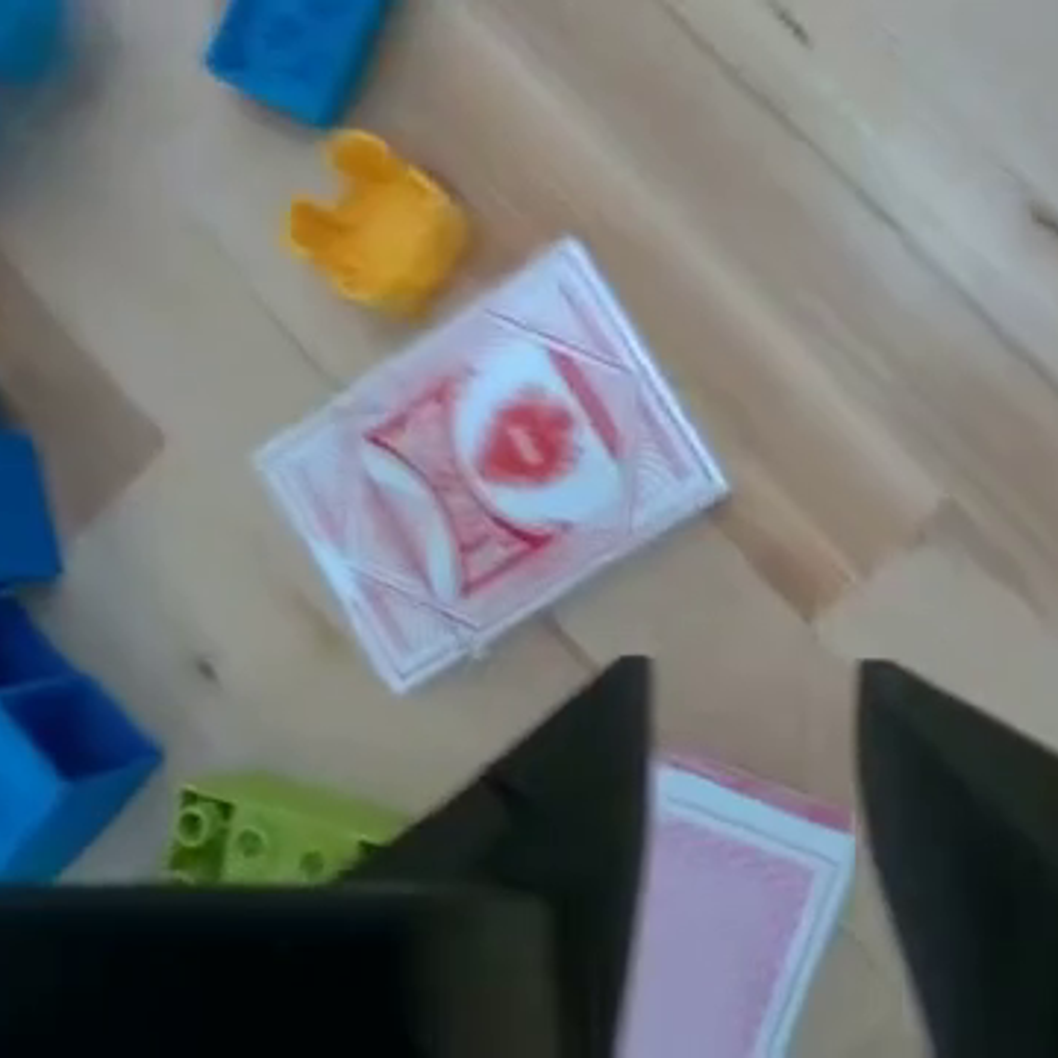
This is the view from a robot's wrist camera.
A grasp on the pink-white card located at (x=501, y=465) requires a jaw opening of about 0.090 meters.
Looking through the camera, the pink-white card located at (x=501, y=465) is about 0.214 meters away.
